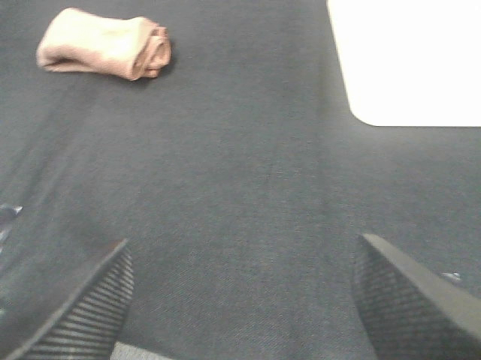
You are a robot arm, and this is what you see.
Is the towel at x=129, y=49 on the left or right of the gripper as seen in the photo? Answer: Left
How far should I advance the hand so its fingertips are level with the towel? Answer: 40.5 cm
